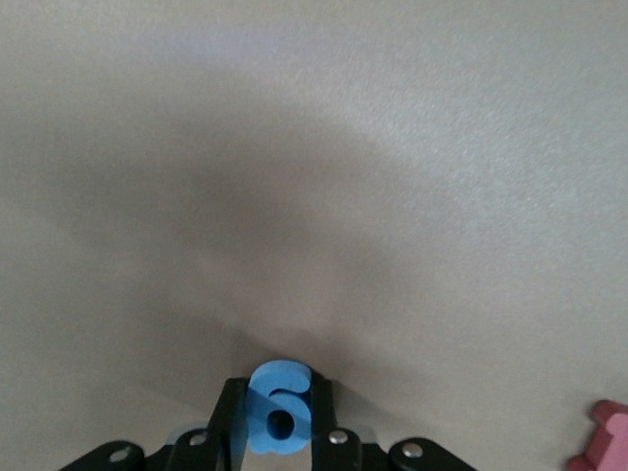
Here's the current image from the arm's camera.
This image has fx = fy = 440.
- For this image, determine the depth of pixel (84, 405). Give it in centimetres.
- 15.8 centimetres
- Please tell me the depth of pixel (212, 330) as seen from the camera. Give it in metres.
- 0.151 metres
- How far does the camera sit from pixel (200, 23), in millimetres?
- 132 millimetres
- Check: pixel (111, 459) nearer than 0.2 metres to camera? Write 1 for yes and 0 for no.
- 1
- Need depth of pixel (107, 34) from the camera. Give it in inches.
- 5.3 inches
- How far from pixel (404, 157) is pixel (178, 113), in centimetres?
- 7.3 centimetres
